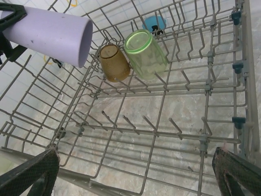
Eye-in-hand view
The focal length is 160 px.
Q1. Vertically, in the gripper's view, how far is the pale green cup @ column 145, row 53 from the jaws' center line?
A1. 0.4 inches up

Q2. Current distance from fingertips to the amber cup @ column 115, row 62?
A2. ~12.6 inches

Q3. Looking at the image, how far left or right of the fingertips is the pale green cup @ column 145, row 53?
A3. 0.9 inches to the right

